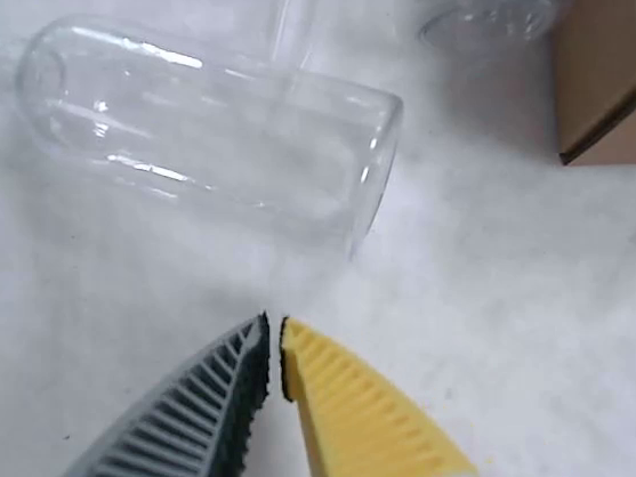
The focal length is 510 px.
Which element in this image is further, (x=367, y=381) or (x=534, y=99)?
(x=534, y=99)

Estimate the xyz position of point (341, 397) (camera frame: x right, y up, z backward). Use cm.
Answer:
(0.5, -3.3, -10.6)

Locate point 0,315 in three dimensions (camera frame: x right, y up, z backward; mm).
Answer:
(-103, -25, -166)

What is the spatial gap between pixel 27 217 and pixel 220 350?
0.099 meters

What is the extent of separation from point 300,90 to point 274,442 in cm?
10.9

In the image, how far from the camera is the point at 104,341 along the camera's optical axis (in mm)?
161

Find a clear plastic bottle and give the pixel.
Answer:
(203, 140)

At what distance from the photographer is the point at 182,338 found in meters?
0.158

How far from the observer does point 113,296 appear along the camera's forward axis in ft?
0.536

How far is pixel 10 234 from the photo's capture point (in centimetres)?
17.1

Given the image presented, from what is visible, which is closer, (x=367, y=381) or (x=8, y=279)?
(x=367, y=381)

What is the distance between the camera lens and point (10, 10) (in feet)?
0.601

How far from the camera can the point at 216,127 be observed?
0.166 meters

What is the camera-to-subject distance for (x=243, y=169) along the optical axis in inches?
6.39

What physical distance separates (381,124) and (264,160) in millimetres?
38

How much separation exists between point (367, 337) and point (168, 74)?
0.349ft

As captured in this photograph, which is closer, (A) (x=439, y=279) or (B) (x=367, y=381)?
(B) (x=367, y=381)

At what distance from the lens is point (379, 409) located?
0.102 metres
